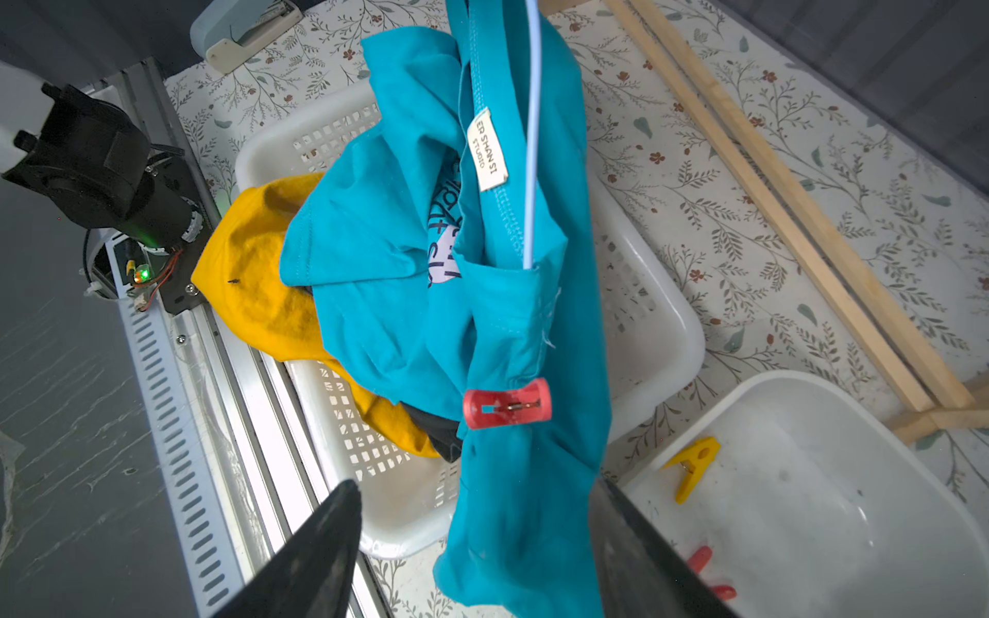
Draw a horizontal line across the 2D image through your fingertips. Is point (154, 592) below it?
Yes.
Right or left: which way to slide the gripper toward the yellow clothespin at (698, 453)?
Right.
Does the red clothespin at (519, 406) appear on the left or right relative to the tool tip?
Right.
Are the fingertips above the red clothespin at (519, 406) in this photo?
No.
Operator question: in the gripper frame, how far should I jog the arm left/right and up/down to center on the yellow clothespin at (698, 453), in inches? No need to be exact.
7 inches right, then 6 inches down.
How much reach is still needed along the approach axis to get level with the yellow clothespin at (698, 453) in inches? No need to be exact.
6 inches.
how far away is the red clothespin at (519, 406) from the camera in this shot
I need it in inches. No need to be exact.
5 inches.
